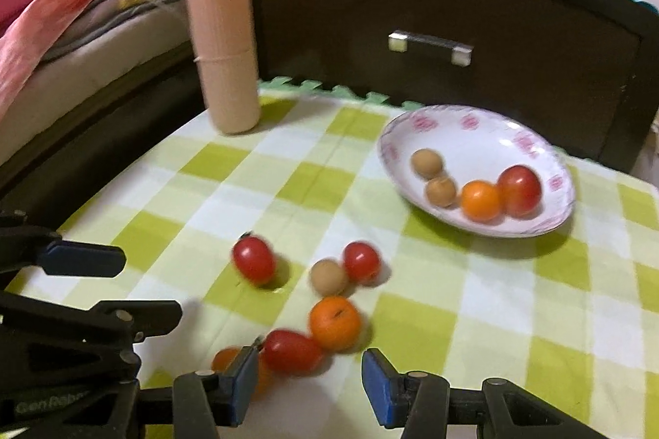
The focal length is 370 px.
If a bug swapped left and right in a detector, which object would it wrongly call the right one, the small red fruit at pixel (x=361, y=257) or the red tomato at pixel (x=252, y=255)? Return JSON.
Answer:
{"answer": "the red tomato"}
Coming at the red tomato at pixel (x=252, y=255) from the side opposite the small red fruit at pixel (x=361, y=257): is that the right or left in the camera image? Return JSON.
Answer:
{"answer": "left"}
